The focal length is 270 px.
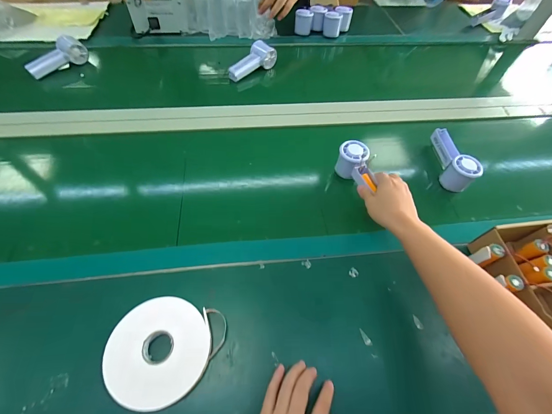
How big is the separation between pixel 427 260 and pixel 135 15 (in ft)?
3.32

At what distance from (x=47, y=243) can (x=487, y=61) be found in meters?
1.61

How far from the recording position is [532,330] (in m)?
0.26

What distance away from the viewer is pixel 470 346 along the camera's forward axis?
30.0 centimetres

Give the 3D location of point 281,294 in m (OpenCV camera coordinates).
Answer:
(0.010, 0.150, 0.461)

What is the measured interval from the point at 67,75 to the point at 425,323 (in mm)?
1093

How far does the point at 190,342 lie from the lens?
376 millimetres

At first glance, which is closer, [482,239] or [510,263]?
[510,263]

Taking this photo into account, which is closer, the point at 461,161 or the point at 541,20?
the point at 461,161

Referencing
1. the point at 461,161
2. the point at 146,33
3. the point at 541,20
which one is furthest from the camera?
the point at 541,20

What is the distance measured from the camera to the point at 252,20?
2.817ft

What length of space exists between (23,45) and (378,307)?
1.29 metres

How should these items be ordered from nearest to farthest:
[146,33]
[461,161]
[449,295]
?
[449,295] < [461,161] < [146,33]

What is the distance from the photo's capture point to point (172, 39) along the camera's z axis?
88.1 cm

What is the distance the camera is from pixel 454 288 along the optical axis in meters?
0.32

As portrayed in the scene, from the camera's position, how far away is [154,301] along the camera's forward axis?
1.307 ft

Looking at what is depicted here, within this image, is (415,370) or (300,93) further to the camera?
(300,93)

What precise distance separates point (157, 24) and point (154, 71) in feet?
0.49

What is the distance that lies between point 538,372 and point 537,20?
126.7cm

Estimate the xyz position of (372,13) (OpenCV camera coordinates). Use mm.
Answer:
(471, -943, 1312)

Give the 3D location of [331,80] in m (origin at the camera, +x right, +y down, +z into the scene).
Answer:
(0.269, -0.612, 1.302)

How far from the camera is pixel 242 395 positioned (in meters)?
0.37

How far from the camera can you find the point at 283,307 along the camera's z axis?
0.46 m
